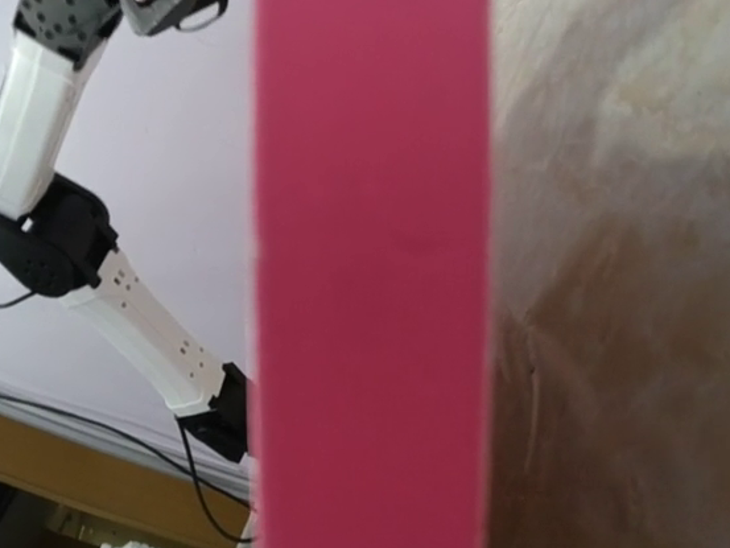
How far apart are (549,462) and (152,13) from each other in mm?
261

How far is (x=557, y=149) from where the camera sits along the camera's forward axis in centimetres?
35.8

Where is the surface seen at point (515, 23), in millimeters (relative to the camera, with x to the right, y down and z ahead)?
(126, -209, 536)

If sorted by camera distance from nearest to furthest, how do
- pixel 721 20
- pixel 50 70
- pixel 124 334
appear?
pixel 721 20 → pixel 50 70 → pixel 124 334

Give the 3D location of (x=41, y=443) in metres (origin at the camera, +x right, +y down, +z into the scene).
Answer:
(-0.813, 0.425, 1.562)

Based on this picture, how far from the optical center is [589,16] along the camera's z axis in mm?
373

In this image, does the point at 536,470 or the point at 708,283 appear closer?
the point at 708,283

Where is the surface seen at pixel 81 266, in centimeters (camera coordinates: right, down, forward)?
(-24.5, -0.7, 55.3)

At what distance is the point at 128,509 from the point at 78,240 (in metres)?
1.194

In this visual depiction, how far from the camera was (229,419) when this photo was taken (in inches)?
27.02

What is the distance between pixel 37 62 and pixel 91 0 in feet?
0.238

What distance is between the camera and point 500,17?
23.32 inches

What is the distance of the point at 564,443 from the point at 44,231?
45.3cm

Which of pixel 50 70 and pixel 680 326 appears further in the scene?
pixel 50 70

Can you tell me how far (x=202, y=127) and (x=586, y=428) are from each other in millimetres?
710

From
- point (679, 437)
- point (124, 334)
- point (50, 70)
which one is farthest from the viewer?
point (124, 334)

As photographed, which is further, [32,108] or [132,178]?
[132,178]

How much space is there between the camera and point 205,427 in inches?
27.41

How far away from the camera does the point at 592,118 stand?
0.327m

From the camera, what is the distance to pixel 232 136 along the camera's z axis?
84.4 cm

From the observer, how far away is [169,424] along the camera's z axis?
99.9cm

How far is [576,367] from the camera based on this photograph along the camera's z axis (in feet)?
0.858

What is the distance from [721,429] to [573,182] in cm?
17.8
